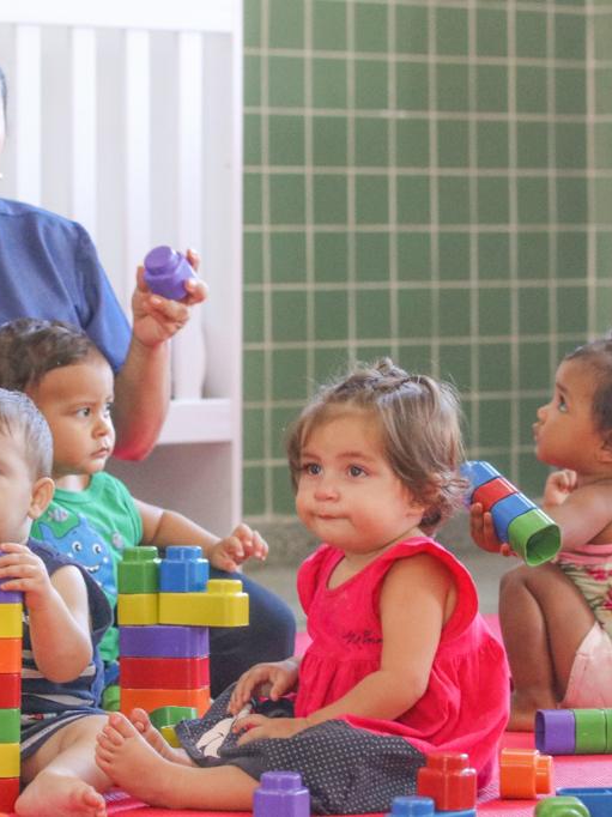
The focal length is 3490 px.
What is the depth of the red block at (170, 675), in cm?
349.1
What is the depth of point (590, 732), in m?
3.585
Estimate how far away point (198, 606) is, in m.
3.470
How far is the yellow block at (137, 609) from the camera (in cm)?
347.8
